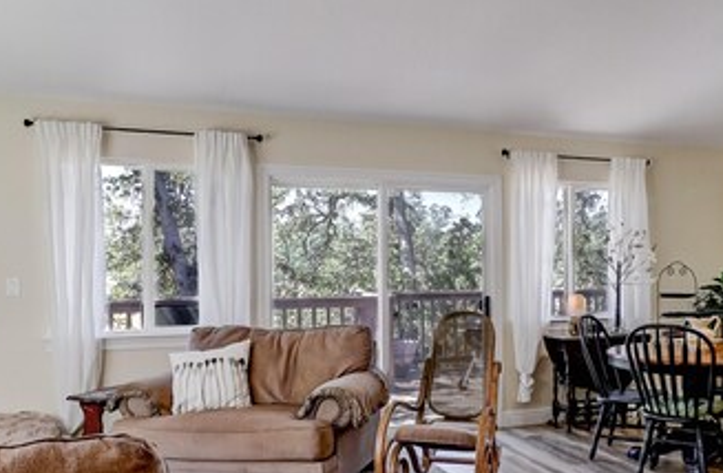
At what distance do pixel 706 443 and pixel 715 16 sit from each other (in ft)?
8.29

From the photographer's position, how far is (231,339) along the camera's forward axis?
14.2 ft

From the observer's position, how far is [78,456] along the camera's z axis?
1237mm

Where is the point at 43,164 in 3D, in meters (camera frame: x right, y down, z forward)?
(-1.97, -0.42, 4.70)

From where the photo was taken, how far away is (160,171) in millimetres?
5037

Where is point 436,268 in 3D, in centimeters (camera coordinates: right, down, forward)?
(60, 26, 552)

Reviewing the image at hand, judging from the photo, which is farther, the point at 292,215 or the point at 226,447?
the point at 292,215

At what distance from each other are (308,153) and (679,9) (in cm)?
261

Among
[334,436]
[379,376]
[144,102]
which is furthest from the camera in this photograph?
[144,102]

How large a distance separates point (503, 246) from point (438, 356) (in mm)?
1899

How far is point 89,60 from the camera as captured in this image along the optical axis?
440 cm

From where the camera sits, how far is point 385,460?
3.48 meters

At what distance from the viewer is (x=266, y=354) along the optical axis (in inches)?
167

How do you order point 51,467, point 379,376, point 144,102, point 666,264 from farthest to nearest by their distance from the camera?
point 666,264 > point 144,102 > point 379,376 > point 51,467

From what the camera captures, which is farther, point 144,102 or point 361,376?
point 144,102

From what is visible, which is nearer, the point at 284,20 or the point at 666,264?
the point at 284,20

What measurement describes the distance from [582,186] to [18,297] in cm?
430

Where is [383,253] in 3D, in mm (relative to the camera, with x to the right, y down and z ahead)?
(180, 139, 5387)

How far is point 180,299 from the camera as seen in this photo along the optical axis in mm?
4991

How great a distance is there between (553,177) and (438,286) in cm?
128

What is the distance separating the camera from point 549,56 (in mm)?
4519

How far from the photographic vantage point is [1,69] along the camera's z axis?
176 inches

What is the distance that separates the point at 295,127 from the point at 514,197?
69.9 inches
